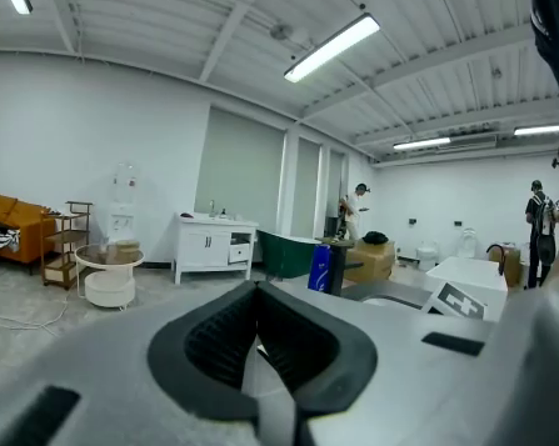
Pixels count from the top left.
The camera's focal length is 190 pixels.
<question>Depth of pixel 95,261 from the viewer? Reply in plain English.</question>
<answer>Pixel 95,261 sits 3.9 feet from the camera.</answer>
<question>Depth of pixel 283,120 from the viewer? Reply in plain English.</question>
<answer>The estimated depth of pixel 283,120 from the camera is 11.0 feet.</answer>
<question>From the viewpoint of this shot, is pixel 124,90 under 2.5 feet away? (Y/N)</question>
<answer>N.</answer>
